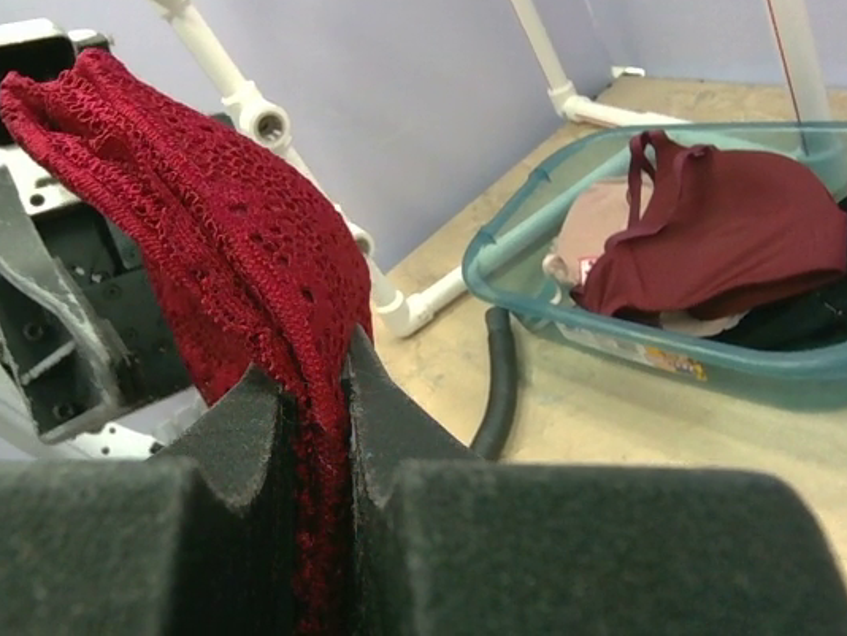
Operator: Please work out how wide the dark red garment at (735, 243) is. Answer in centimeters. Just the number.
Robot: 15.4
